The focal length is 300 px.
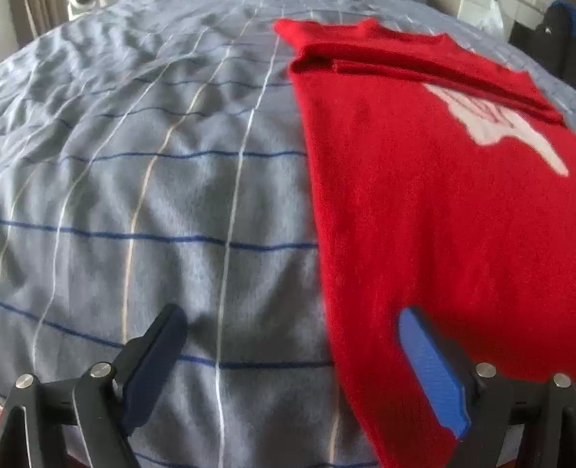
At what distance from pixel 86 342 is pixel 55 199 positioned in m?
0.087

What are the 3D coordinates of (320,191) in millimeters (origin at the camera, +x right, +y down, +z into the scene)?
(15, -20, 138)

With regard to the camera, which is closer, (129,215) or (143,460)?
(143,460)

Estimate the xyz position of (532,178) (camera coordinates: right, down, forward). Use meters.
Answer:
(0.170, -0.038, 0.154)

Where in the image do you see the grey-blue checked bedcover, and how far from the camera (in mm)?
(125,178), 145 mm

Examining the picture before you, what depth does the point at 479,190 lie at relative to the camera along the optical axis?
0.469 feet

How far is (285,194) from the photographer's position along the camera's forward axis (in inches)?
5.52

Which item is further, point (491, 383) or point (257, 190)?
point (257, 190)

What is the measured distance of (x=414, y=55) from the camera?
228 millimetres

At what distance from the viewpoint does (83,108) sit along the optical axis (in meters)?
0.199

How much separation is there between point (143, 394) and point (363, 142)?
156 millimetres

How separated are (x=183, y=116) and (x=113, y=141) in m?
0.051

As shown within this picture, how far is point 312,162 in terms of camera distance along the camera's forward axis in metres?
0.147

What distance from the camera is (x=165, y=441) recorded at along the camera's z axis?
96mm

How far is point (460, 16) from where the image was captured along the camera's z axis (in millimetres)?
1119

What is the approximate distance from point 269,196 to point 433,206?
8.2 cm

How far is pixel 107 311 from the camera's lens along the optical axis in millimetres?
113

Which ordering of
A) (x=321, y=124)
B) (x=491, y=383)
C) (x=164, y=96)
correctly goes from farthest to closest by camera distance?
(x=164, y=96) > (x=321, y=124) > (x=491, y=383)
